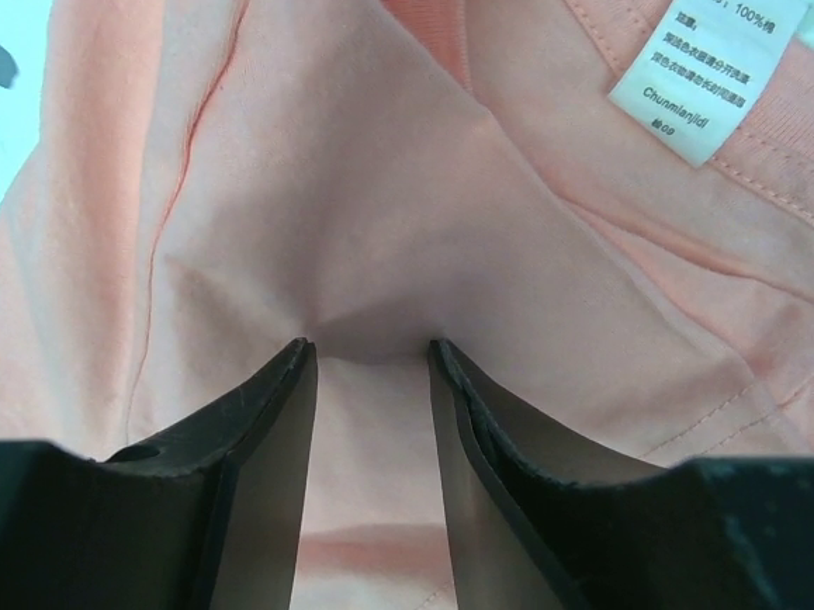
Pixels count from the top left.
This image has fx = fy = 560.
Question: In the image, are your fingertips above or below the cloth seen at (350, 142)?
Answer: In the image, the fingertips are below the cloth seen at (350, 142).

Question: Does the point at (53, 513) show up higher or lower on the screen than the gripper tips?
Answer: The point at (53, 513) is lower in the image.

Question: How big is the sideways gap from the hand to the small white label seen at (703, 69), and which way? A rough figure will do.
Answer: From here, 0.07 metres right.

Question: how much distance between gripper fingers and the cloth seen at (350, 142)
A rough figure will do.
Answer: The fingertips are 0.05 metres from the cloth.

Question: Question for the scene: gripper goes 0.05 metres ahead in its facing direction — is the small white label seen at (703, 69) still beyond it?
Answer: No

